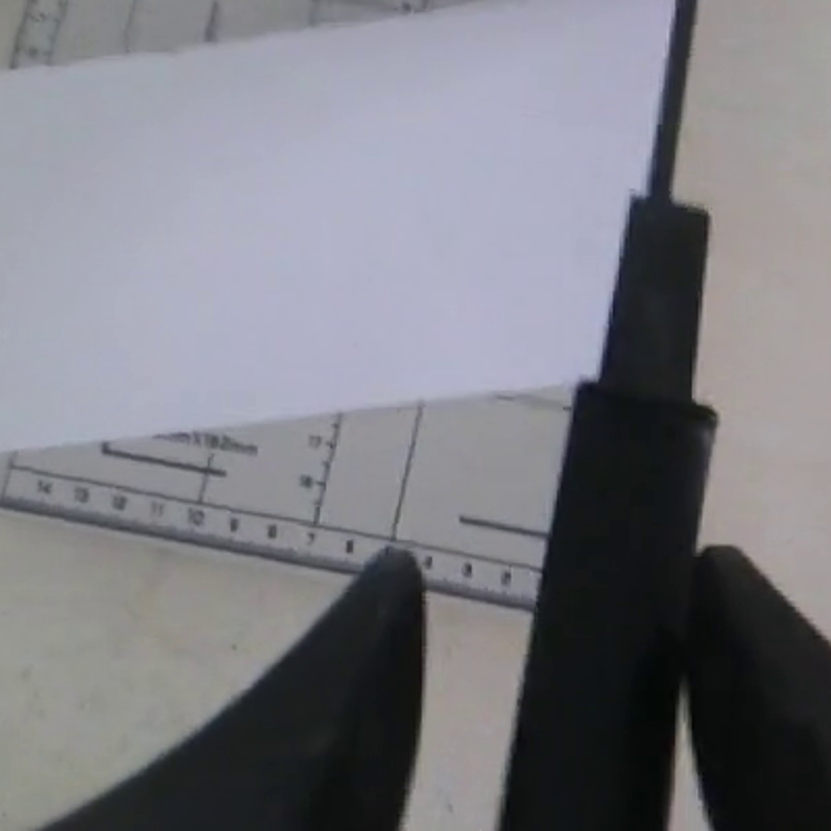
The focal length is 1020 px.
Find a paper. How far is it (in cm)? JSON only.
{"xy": [339, 219], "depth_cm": 27.1}
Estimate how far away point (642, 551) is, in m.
0.109
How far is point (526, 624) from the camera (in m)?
0.285
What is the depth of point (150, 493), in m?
0.258
